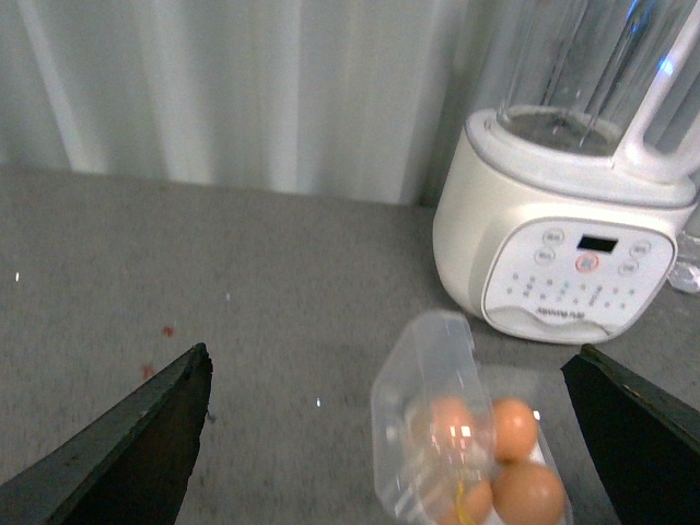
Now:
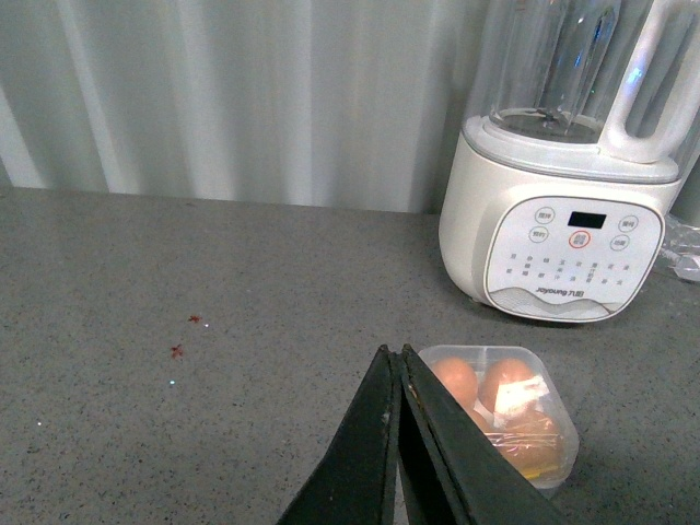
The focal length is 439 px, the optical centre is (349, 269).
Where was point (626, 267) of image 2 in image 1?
[631, 292]
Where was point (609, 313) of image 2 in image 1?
[608, 335]
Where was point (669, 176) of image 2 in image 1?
[687, 200]
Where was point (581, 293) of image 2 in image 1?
[582, 315]
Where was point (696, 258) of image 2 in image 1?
[691, 269]
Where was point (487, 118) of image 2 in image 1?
[494, 117]
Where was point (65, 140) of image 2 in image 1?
[19, 110]
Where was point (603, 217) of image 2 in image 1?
[614, 241]
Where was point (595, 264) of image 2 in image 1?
[600, 287]
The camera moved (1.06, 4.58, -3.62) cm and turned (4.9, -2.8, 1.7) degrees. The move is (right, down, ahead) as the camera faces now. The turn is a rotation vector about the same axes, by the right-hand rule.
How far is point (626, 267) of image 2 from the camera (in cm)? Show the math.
Same point in image 1: (631, 292)
Lens distortion: small
With the camera's turn undone = (631, 292) rotated by (-4.9, 2.8, -1.7) degrees = (666, 322)
Disparity in y = 322 - 267 = 55 px
Pixels from centre = 322 - 269 = 53 px
Depth = (focal length * move down - pixels from centre * move ahead) / disparity = (439 * 4.58 - 53 * (-3.62)) / 55 = (2010.62 - (-191.86)) / 55 = 2202.48 / 55 = 40.0 cm
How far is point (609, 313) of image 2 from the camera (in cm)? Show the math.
Same point in image 1: (608, 335)
Lens distortion: small
With the camera's turn undone = (608, 335) rotated by (-4.9, 2.8, -1.7) degrees = (645, 368)
Disparity in y = 368 - 313 = 55 px
Pixels from centre = 368 - 269 = 99 px
Depth = (focal length * move down - pixels from centre * move ahead) / disparity = (439 * 4.58 - 99 * (-3.62)) / 55 = (2010.62 - (-358.38)) / 55 = 2369 / 55 = 43.1 cm
